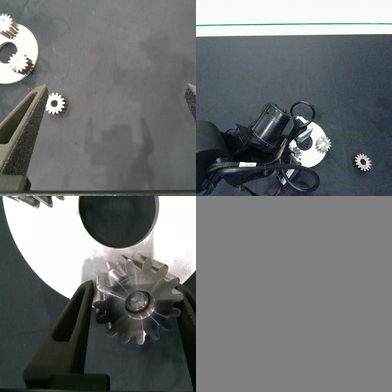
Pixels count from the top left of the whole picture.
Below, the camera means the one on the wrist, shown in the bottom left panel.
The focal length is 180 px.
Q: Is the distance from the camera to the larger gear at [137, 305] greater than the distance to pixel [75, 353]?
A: Yes.
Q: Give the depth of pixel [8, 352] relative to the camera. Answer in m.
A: Approximately 0.151 m.
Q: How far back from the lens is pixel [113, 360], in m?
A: Approximately 0.156 m.
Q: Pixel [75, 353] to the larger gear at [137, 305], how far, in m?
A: Approximately 0.046 m.
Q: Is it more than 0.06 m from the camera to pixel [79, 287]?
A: Yes.
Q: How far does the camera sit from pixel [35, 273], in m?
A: Approximately 0.132 m.
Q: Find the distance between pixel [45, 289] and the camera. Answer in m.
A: Approximately 0.136 m.
